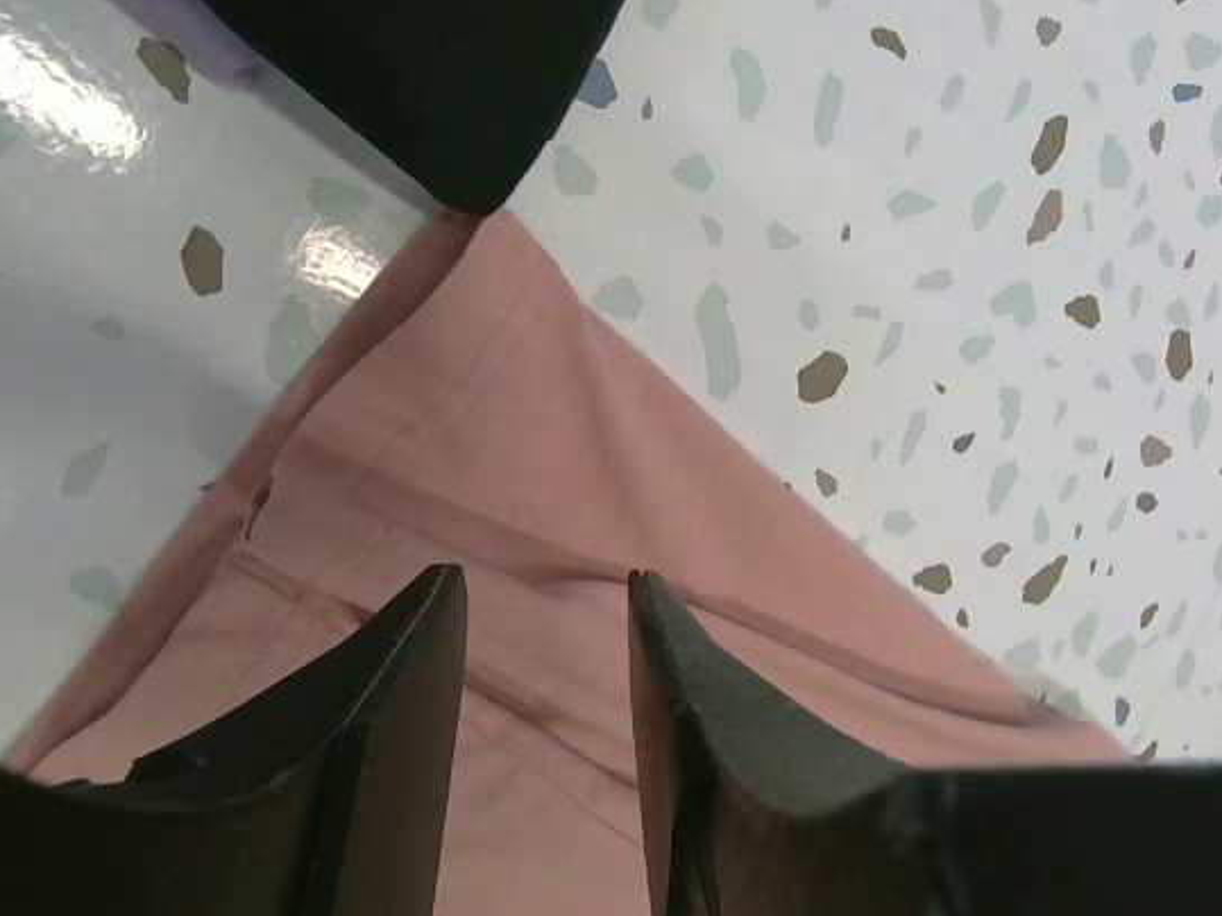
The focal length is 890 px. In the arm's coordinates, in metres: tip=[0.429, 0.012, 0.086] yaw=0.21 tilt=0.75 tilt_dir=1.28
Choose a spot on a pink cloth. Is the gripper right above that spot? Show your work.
Pink cloth: pixel (474, 425)
Where the gripper would land: (434, 488)
Offset right in the image ≈ 0.009 m
Offset up in the image ≈ 0.014 m
Image right, in the arm's axes = (cos(yaw), sin(yaw)) = (cos(0.21), sin(0.21)) = (0.978, 0.208)
Image up, in the arm's axes = (-sin(yaw), cos(yaw)) = (-0.208, 0.978)
Move = offset right · image right + offset up · image up = 0.009 · (0.978, 0.208) + 0.014 · (-0.208, 0.978) = (0.006, 0.016) m
Target = tip + move = (0.429, 0.012) + (0.006, 0.016) = (0.435, 0.028) m
Distance to move = √(0.006² + 0.016²) = 0.017 m
Lined up (within 0.02 m)? 0.017 < 0.02, so yes
